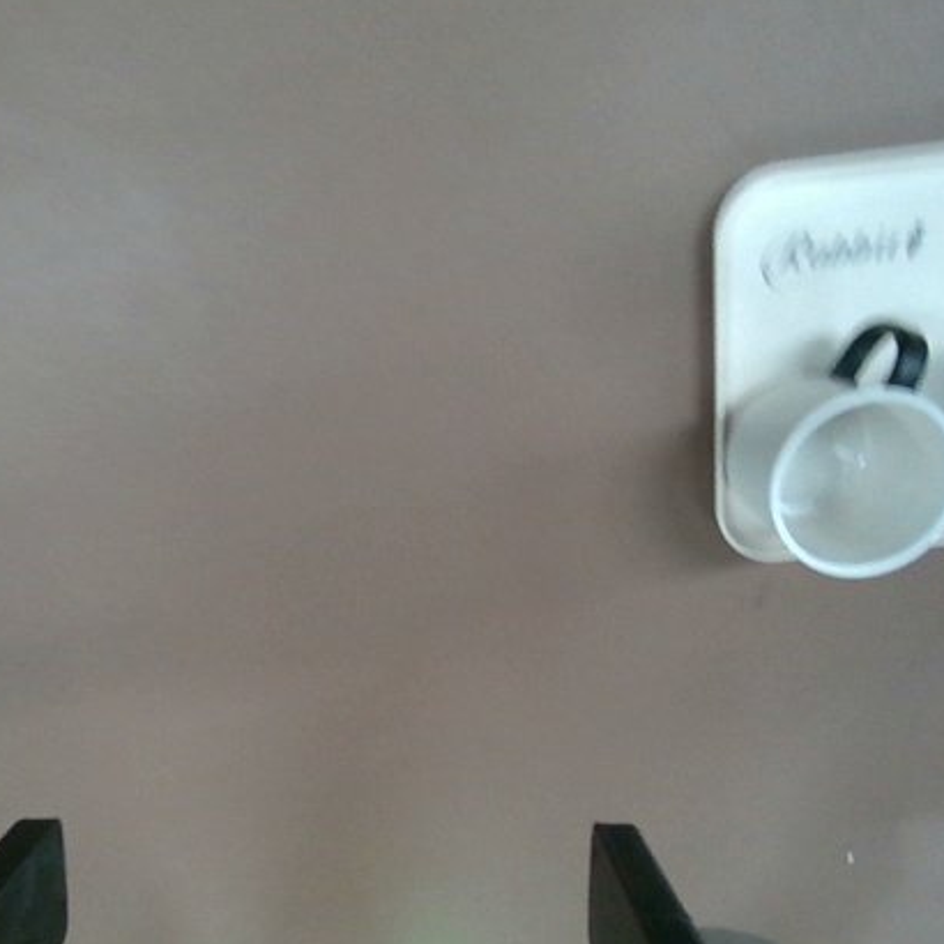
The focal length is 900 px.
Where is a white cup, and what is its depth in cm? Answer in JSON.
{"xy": [853, 468], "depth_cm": 52.8}
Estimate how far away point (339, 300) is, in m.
0.508
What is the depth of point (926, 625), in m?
0.559
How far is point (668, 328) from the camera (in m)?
0.508
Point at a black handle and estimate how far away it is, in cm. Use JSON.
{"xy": [910, 364], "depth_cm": 46.8}
